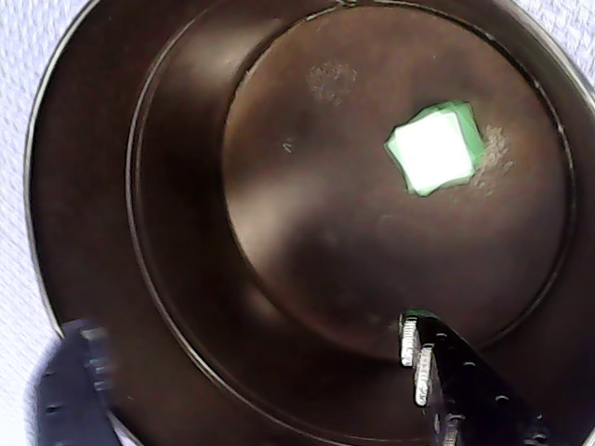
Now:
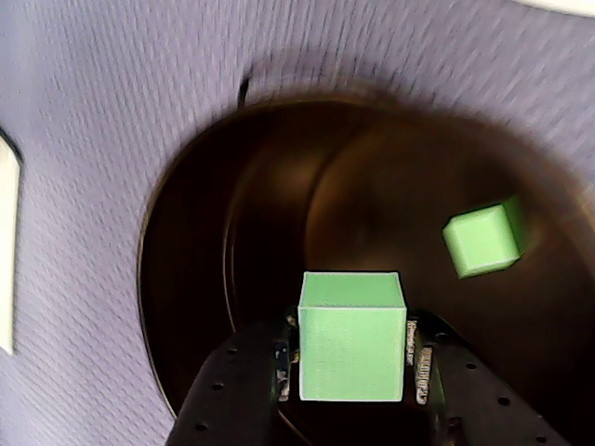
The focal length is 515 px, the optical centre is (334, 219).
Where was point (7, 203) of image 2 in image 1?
out of view
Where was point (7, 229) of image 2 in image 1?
out of view
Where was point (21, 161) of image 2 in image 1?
out of view
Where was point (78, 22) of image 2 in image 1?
out of view
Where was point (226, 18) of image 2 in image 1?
out of view
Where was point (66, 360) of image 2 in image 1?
out of view
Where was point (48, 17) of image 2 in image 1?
out of view
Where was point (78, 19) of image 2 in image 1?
out of view
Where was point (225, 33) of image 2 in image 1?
out of view
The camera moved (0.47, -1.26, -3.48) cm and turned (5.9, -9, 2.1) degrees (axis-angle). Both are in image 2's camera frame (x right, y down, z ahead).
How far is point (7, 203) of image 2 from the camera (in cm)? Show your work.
In image 1: out of view, so can't triangulate
Depth by eye ~ 32.1 cm
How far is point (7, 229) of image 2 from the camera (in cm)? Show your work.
In image 1: out of view, so can't triangulate
Depth by eye ~ 32.8 cm
